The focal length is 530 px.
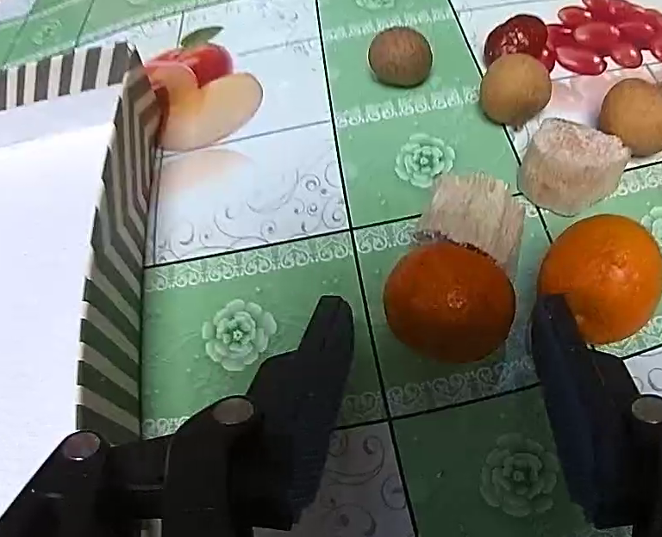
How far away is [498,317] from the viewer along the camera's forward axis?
0.392 feet

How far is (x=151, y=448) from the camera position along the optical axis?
0.085 m

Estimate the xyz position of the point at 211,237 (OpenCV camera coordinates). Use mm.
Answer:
(-39, -9, 172)

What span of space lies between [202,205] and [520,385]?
0.382 ft

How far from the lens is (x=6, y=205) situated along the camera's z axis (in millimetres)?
190

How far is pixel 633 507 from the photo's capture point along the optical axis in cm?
6.2

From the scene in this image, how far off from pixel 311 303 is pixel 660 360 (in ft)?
0.328

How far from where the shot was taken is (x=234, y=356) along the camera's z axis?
0.152 meters

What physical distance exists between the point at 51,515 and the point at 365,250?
0.380 feet

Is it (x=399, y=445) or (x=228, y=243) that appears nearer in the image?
(x=399, y=445)

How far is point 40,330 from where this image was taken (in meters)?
0.162

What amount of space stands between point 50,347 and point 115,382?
0.044 metres

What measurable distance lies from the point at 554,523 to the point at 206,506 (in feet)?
0.291

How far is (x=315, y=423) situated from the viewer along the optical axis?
90mm

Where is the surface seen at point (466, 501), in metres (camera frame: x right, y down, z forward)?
(0.030, 0.059, 0.121)

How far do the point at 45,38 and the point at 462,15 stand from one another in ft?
0.777

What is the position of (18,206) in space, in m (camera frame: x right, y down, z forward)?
(-0.128, -0.018, 0.189)

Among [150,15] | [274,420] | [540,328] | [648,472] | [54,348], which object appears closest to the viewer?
[648,472]

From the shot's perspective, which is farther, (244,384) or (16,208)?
(16,208)

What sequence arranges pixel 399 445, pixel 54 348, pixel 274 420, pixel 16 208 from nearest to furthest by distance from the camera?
pixel 274 420, pixel 399 445, pixel 54 348, pixel 16 208

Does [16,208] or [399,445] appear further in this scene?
[16,208]

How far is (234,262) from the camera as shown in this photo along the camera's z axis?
6.57 inches

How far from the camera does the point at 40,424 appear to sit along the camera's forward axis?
146 mm
